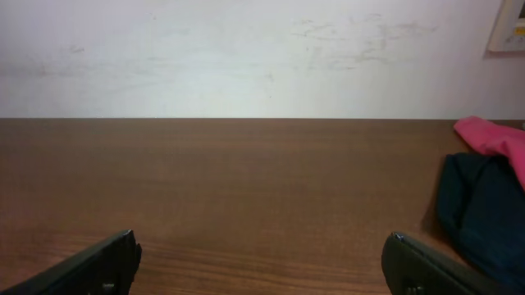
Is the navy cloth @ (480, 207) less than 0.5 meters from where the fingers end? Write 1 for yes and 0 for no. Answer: 1
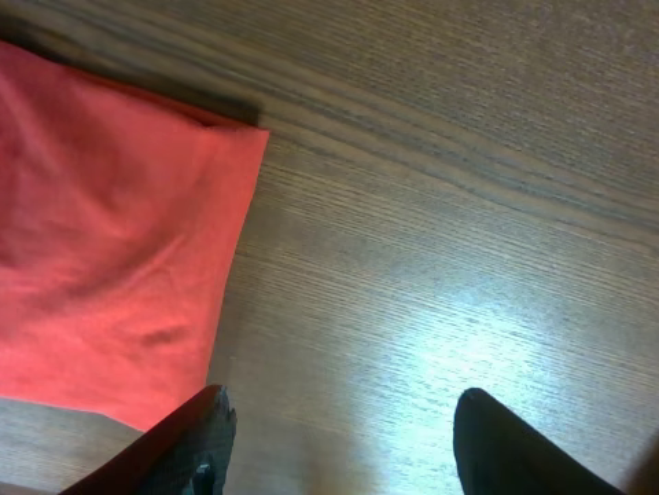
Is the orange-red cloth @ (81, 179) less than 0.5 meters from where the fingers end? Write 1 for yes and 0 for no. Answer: 1
